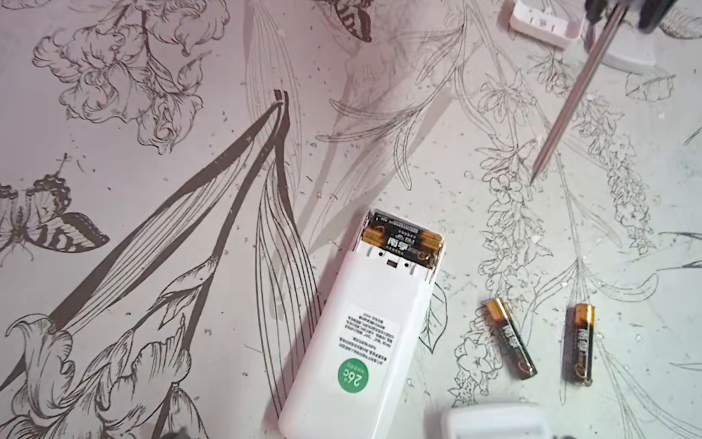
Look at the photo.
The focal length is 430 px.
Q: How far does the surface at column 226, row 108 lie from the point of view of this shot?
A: Approximately 300 millimeters.
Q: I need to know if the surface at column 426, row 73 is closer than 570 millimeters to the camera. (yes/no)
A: yes
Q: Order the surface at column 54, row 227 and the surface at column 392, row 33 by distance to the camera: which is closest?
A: The surface at column 54, row 227 is nearer the lens.
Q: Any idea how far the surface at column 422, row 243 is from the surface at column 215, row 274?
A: That's roughly 123 millimeters.
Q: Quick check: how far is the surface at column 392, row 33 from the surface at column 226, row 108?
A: Around 139 millimeters.
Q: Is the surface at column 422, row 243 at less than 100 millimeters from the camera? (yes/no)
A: no
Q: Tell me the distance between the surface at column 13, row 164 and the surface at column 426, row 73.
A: Approximately 280 millimeters.
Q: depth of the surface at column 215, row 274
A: That's 255 millimeters.
